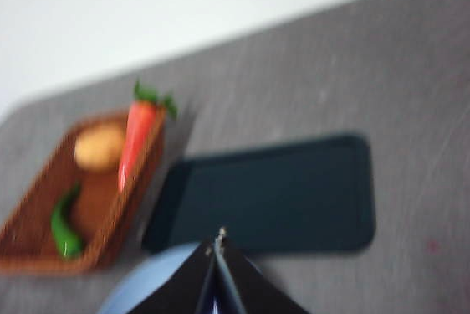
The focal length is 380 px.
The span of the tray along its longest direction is 27 cm.
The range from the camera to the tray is 43 cm.
